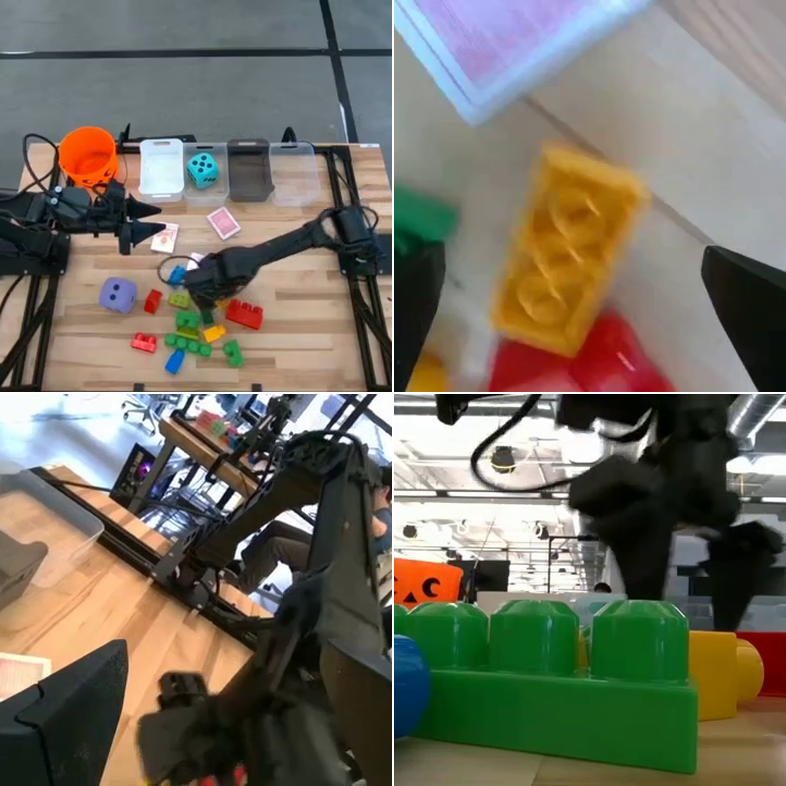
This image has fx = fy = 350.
[INFO] end effector tip to the red brick near (569,365) distance: 0.039 meters
[INFO] the yellow brick near (566,253) in-plane TCP correction: 0.003 meters left, 0.001 meters up
